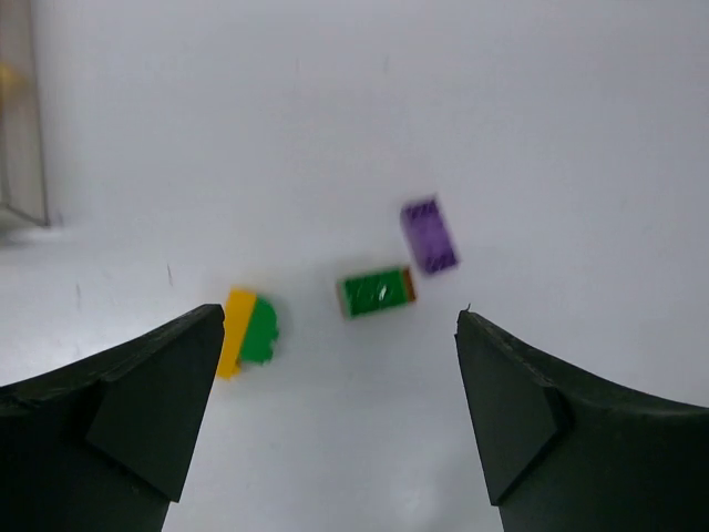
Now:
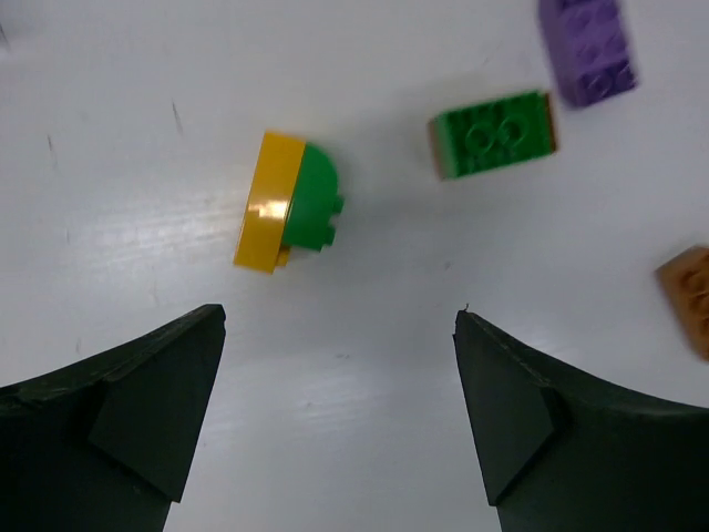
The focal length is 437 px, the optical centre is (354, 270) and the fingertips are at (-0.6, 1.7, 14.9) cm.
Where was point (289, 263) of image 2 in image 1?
[242, 373]
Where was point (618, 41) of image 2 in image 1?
[445, 240]
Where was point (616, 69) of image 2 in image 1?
[445, 254]
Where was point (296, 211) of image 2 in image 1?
[248, 338]
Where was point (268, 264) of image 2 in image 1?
[227, 373]
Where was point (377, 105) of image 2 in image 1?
[303, 271]
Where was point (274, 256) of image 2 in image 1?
[232, 367]
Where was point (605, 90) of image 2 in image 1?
[440, 265]
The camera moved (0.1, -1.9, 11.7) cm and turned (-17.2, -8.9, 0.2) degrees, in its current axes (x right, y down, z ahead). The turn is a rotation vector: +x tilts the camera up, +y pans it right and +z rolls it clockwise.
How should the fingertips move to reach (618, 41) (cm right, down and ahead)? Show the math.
Match in image 1: (445, 240)
Lens distortion: small
Without the rotation = (445, 240) rotated by (17.2, 8.9, -0.2) degrees = (528, 95)
Shift in x = 528 - 618 = -90 px
Pixels from centre = 528 - 354 = 174 px
Depth = (focal length * move right - pixels from centre * move ahead) / shift = (437 * 0.1 - 174 * 11.7) / (-90) = (43.7 - 2035.8) / (-90) = -1992.1 / (-90) = 22.1 cm
Right of the camera ~ 13.5 cm
Down from the camera ~ -11.7 cm
Offset = (right, down, depth) - fingertips = (13.5, -11.7, 22.1) - (-0.6, 1.7, 14.9) = (14.1, -13.4, 7.2) cm
Between the fingers? no
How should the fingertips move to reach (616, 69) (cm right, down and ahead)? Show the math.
Match in image 1: (445, 254)
Lens distortion: small
Without the rotation = (445, 254) rotated by (17.2, 8.9, -0.2) degrees = (527, 112)
Shift in x = 527 - 616 = -89 px
Pixels from centre = 527 - 354 = 173 px
Depth = (focal length * move right - pixels from centre * move ahead) / shift = (437 * 0.1 - 173 * 11.7) / (-89) = (43.7 - 2024.1) / (-89) = -1980.4 / (-89) = 22.3 cm
Right of the camera ~ 13.6 cm
Down from the camera ~ -10.4 cm
Offset = (right, down, depth) - fingertips = (13.6, -10.4, 22.3) - (-0.6, 1.7, 14.9) = (14.2, -12.1, 7.4) cm
Between the fingers? no
